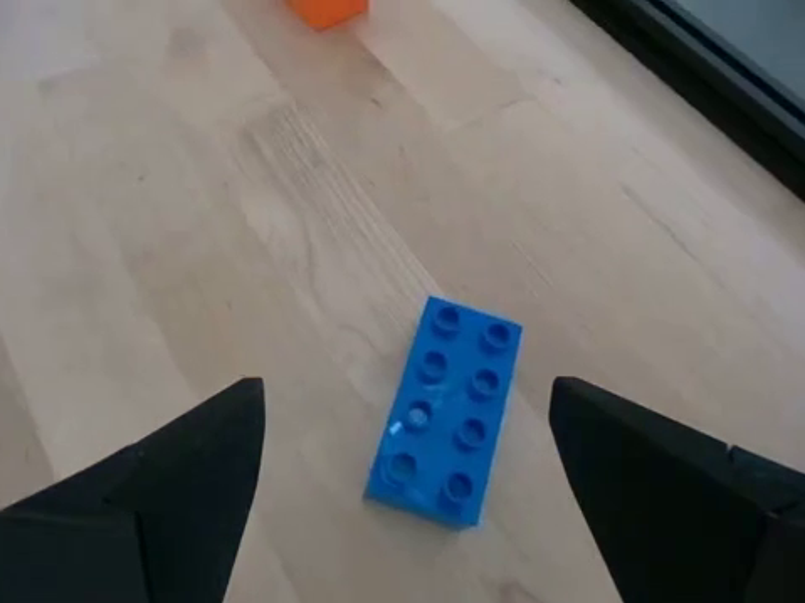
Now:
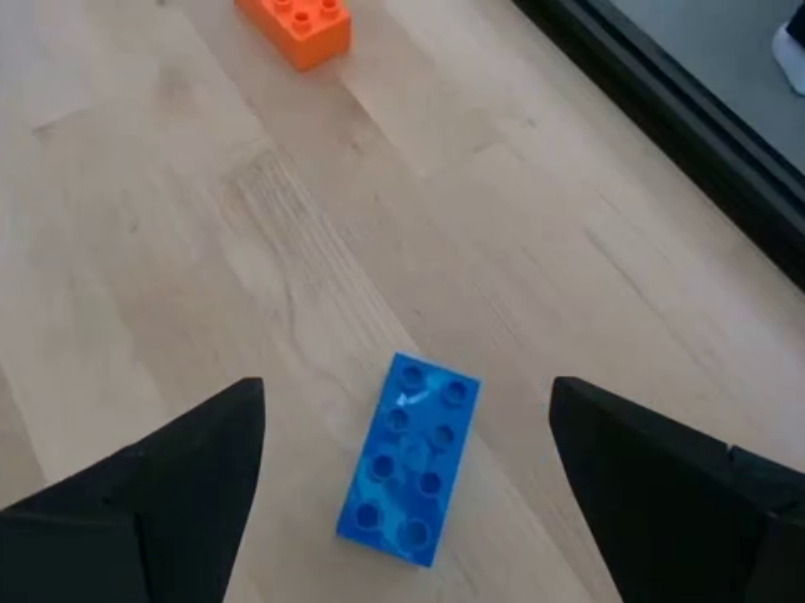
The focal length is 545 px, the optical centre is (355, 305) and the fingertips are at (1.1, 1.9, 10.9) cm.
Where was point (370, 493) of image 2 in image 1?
[405, 444]
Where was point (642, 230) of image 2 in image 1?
[679, 183]
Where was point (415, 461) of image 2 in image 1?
[455, 409]
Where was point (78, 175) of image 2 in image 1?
[83, 127]
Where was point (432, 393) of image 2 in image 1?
[471, 337]
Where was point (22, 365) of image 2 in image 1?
[19, 318]
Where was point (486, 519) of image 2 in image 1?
[534, 472]
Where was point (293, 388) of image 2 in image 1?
[313, 340]
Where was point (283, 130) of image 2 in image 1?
[300, 85]
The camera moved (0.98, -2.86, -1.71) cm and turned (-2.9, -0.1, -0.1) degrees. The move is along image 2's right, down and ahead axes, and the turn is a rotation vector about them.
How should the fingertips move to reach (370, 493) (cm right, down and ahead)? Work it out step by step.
In image 1: (405, 444)
Lens distortion: small
With the camera's turn undone = (405, 444) rotated by (2.9, 0.1, 0.1) degrees = (405, 415)
Parallax in y = 415 - 493 = -78 px
Pixels from centre = 415 - 305 = 110 px
Depth = (focal length * move down - pixels from centre * move ahead) / parallax = (545 * (-2.86) - 110 * (-1.71)) / (-78) = (-1558.7 - (-188.1)) / (-78) = -1370.6 / (-78) = 17.6 cm
Right of the camera = (x - centre x) * depth / focal length = (370 - 355) * 17.6 / 545 = 0.5 cm
Down from the camera = (y - centre y) * depth / focal length = (493 - 305) * 17.6 / 545 = 6.1 cm
From the fingertips = (right, down, depth) - fingertips = (0.5, 6.1, 17.6) - (1.1, 1.9, 10.9) = (-0.6, 4.2, 6.7) cm
Is that point where the fingertips would close? no
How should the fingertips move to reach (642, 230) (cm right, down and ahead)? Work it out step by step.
In image 1: (679, 183)
Lens distortion: small
With the camera's turn undone = (679, 183) rotated by (2.9, 0.1, 0.1) degrees = (685, 154)
Parallax in y = 154 - 230 = -76 px
Pixels from centre = 154 - 305 = -151 px
Depth = (focal length * move down - pixels from centre * move ahead) / parallax = (545 * (-2.86) - (-151) * (-1.71)) / (-76) = (-1558.7 - 258.21) / (-76) = -1816.91 / (-76) = 23.9 cm
Right of the camera = (x - centre x) * depth / focal length = (642 - 355) * 23.9 / 545 = 12.6 cm
Down from the camera = (y - centre y) * depth / focal length = (230 - 305) * 23.9 / 545 = -3.3 cm
From the fingertips = (right, down, depth) - fingertips = (12.6, -3.3, 23.9) - (1.1, 1.9, 10.9) = (11.5, -5.2, 13.0) cm
Is that point where the fingertips would close? no
